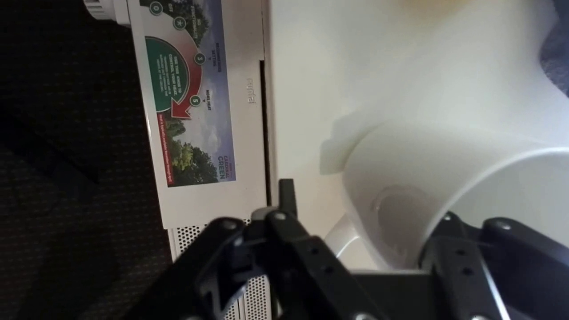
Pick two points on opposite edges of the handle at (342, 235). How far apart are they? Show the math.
True span ≈ 1.5 cm
Edges: (333, 227), (350, 243)
Span in the image = √((350 - 333)² + (243 - 227)²) = 23 px
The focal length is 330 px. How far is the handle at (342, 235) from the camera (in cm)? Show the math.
Depth = focal length × true span / span in the image = 330 × 1.5 / 23 = 21.5 cm
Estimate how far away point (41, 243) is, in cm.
97.3
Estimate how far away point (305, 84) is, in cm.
18.2
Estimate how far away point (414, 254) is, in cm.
12.9
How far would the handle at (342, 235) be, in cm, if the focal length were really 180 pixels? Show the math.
Depth = focal length × true span / span in the image = 180 × 1.5 / 23 = 11.7 cm
